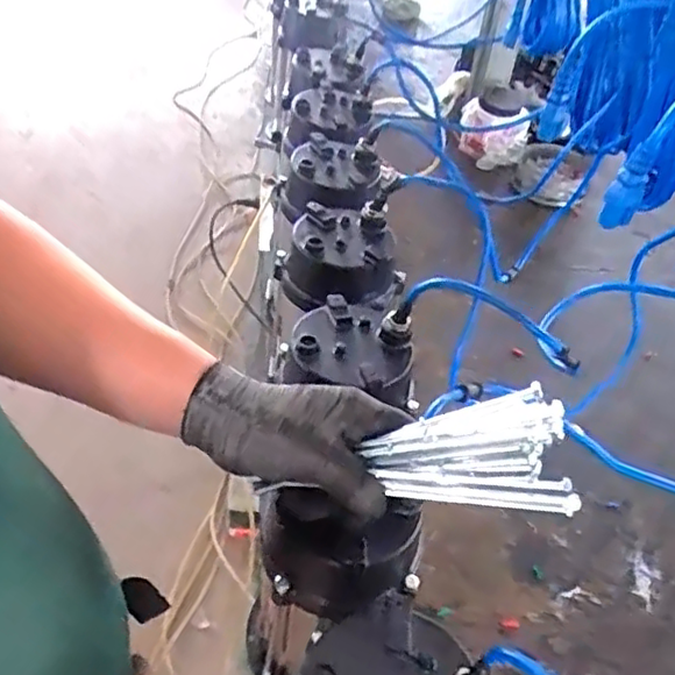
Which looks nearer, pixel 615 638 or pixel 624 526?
pixel 615 638

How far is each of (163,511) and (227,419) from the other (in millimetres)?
1228

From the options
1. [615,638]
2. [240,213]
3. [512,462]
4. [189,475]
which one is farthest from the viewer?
[240,213]

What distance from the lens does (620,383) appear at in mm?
947

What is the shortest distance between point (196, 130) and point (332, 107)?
2.010 meters

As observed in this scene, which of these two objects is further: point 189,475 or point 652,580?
point 189,475

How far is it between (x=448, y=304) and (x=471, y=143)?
1.391ft

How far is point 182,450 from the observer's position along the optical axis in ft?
5.361

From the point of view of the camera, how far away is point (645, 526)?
2.703 feet

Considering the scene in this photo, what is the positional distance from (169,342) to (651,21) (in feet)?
1.724

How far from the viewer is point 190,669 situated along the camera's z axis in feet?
4.487

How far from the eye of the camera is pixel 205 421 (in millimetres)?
460

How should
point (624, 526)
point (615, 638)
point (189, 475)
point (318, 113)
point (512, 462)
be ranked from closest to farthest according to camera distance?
point (512, 462) → point (615, 638) → point (624, 526) → point (318, 113) → point (189, 475)

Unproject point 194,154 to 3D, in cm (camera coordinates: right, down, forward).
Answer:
(-53.1, -68.3, 262.7)

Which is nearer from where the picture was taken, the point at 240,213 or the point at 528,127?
the point at 528,127

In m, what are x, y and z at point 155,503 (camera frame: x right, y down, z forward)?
(-0.411, 0.374, 1.592)

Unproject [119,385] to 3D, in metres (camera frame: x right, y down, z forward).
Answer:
(-0.142, 0.031, 0.459)

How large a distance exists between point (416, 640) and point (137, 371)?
24.6 centimetres

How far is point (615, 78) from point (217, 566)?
3.797ft

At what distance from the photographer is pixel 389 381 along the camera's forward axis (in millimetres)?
610

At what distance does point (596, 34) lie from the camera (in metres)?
0.792

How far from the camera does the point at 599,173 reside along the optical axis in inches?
47.44

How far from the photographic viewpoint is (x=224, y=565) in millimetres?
1462
